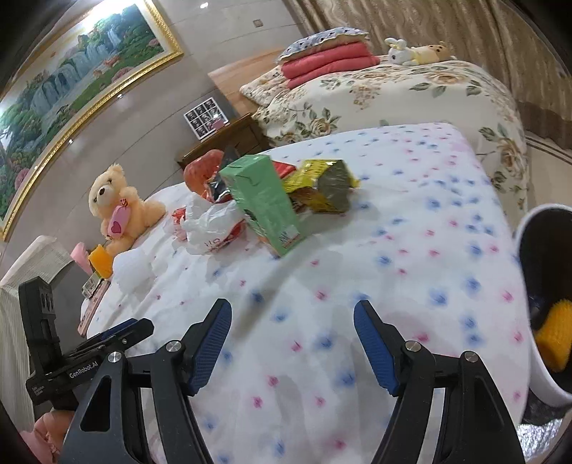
**How far away does the floral cover near 393,96 sit from the point where this was shot?
1: 38.2 inches
2: 7.5 inches
3: 12.9 inches
4: 22.2 inches**
4

**distance from camera to pixel 357,146?
1: 10.1 inches
2: 1.1 inches
3: 4.8 inches
4: 2.3 inches**
1

**Pixel 349,408 is less than 6 inches from camera, true?
1: Yes
2: No**
1

**How do pixel 413,246 and pixel 104,287 compare, which is closer to the camera?
1: pixel 104,287
2: pixel 413,246**
2

**Estimate depth: pixel 418,127.
1: 44.3 inches
2: 20.3 inches
3: 9.3 inches
4: 97.0 inches**
3

